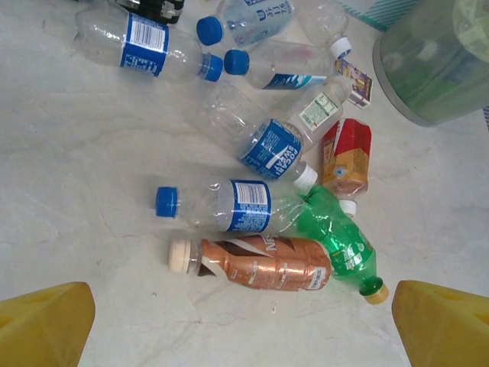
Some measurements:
How far forward is the white cap located at <179, 255>, measured from the fingertips along where the gripper points? Give it in centimetres.
Answer:
15.6 cm
Tell me how far the end effector's fingertips are from the blue-capped bottle located at <114, 37>. Give it in centimetres.
Answer:
29.8 cm
Is the fingertip distance to the green bottle located at <323, 222> shorter than 50 cm? Answer yes or no.
Answer:
yes
Compute the lateral displacement of the brown bottle located at <257, 261> from the center of the fingertips. Give it in centimetres.
Answer:
1.6 cm right
What's the left-right and up-down distance between where the gripper is pointing and the blue label located at <145, 50>? Give it in centimetres.
Answer:
9.7 cm left, then 6.2 cm up
